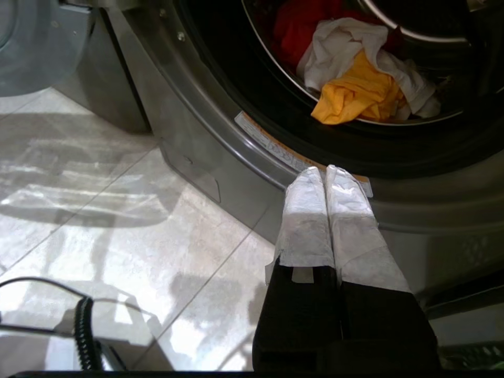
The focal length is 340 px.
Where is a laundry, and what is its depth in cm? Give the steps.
Location: (361, 73)
Opposite edges: (334, 124), (387, 73)
Span in pixels = √((387 − 334)² + (124 − 73)²) = 74 px
True span ≈ 11.6 cm
Depth = focal length × true span ÷ span in pixels = 340 × 11.6 ÷ 74 = 53.3 cm
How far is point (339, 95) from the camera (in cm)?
51.7
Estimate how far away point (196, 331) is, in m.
0.698
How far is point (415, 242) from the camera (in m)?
0.473
